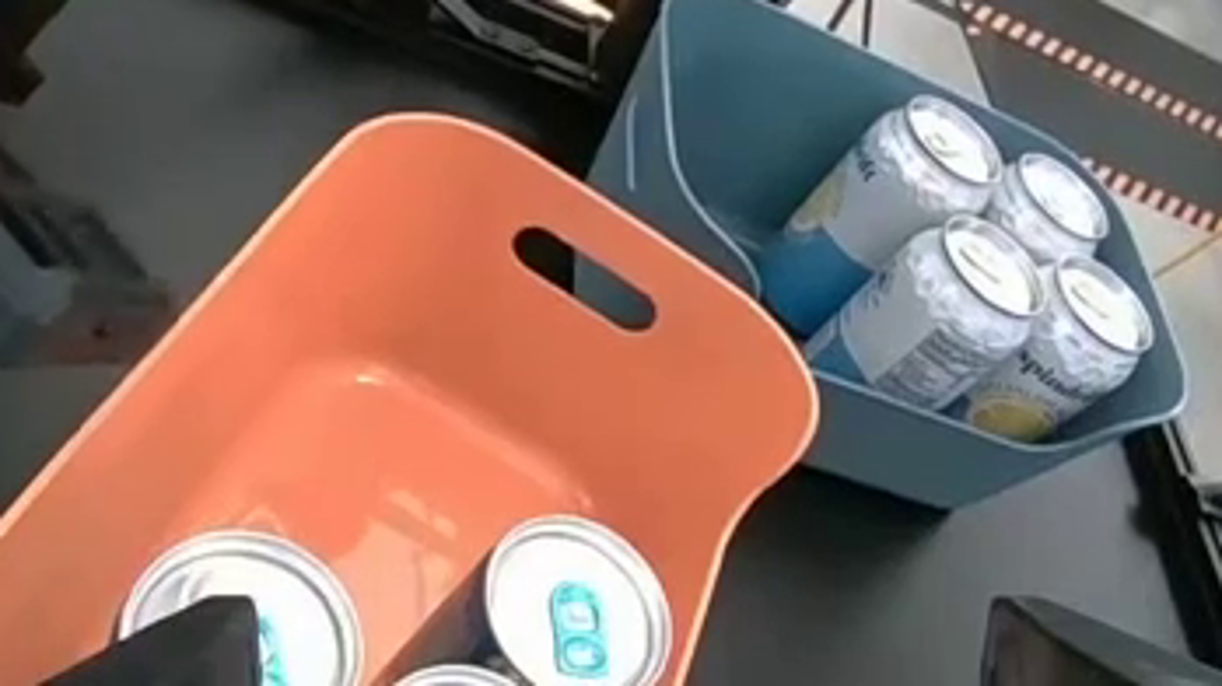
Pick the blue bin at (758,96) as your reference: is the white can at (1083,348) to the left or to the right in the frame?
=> Right.
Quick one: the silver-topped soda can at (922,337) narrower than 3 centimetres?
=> Nope.
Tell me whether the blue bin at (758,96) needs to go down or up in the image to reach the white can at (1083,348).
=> Down.
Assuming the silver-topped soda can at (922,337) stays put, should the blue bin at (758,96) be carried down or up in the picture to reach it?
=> Down.
